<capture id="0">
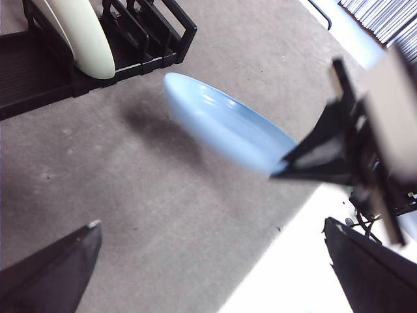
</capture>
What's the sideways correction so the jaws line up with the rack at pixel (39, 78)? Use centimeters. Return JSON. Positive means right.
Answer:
{"right_cm": -24}
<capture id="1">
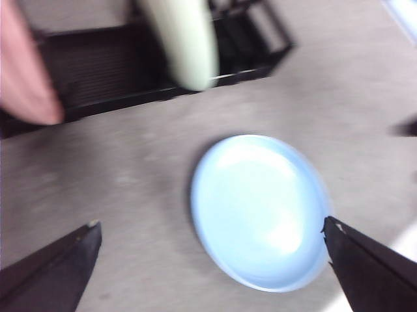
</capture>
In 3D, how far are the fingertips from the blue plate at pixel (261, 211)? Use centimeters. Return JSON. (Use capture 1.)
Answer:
{"value_cm": 29}
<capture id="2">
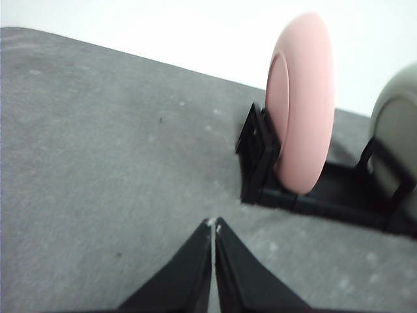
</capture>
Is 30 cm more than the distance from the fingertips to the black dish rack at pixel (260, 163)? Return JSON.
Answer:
{"value": true}
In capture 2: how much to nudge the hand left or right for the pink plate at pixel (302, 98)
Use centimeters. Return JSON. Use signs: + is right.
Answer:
{"right_cm": 8}
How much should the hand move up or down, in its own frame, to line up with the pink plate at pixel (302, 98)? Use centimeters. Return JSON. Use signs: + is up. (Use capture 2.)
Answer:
{"up_cm": 3}
